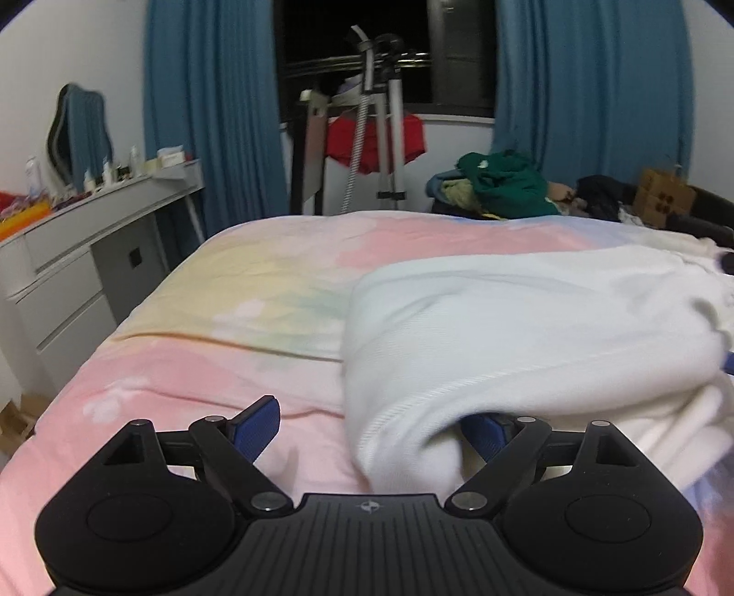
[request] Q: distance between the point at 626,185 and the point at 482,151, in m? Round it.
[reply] 0.84 m
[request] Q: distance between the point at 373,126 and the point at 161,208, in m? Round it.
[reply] 1.30 m
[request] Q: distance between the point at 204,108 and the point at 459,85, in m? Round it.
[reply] 1.32 m
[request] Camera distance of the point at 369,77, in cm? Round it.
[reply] 91 cm
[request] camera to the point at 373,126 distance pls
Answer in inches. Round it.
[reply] 43 in
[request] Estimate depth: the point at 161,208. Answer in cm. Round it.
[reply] 161 cm
